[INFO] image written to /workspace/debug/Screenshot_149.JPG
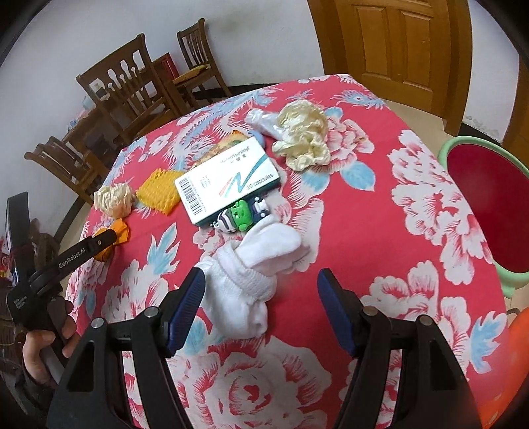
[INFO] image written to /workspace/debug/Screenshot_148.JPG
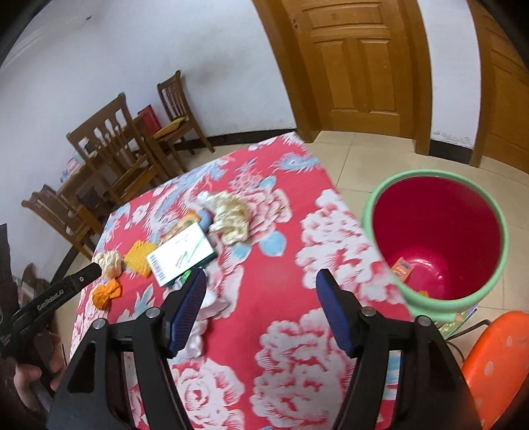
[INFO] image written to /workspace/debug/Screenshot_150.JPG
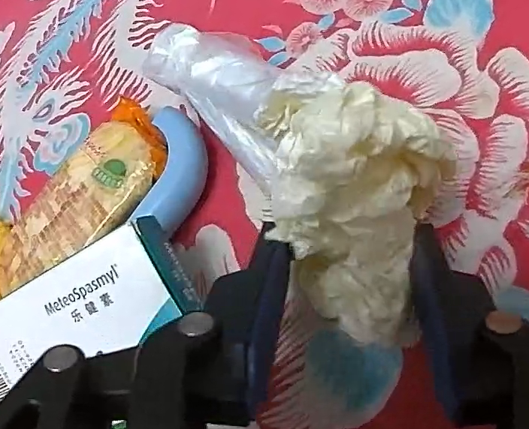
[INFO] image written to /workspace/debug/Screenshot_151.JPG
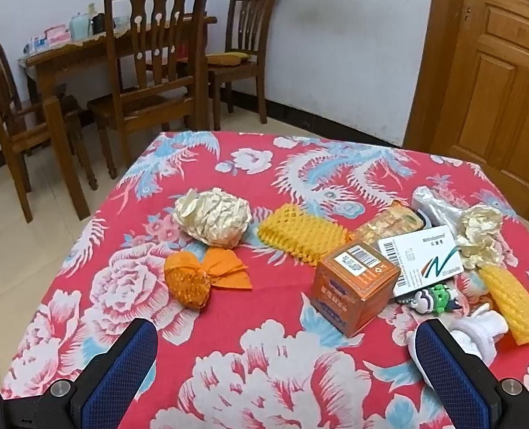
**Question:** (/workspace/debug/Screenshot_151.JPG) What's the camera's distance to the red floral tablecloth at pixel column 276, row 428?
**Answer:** 15.8 cm.

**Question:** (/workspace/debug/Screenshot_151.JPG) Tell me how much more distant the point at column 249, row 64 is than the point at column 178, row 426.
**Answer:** 154.8 cm.

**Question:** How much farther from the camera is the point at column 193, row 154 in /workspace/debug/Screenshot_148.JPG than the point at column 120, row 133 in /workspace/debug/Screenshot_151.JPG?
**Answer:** 107.0 cm.

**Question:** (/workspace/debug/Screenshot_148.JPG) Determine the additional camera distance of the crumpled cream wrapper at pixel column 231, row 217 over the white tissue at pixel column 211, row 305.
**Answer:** 6.4 cm.

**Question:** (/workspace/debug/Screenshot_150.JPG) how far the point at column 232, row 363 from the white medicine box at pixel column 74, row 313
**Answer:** 6.6 cm.

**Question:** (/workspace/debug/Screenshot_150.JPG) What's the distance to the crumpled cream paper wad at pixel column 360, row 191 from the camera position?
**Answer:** 10.2 cm.

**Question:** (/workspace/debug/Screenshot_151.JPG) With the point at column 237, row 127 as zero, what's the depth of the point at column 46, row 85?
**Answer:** -108.8 cm.

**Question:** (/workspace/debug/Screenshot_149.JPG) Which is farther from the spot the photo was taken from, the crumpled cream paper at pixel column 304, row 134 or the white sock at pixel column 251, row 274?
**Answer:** The crumpled cream paper.

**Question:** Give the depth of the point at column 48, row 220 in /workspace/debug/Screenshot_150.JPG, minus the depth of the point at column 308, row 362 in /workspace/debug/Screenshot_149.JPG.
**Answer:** 5.5 cm.

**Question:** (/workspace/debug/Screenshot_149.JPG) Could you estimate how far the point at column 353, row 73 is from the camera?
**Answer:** 111.1 cm.

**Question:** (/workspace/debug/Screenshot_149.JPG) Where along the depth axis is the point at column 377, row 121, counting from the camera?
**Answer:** 21.1 cm.

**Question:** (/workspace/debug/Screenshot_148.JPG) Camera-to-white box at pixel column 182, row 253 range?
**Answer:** 24.7 cm.

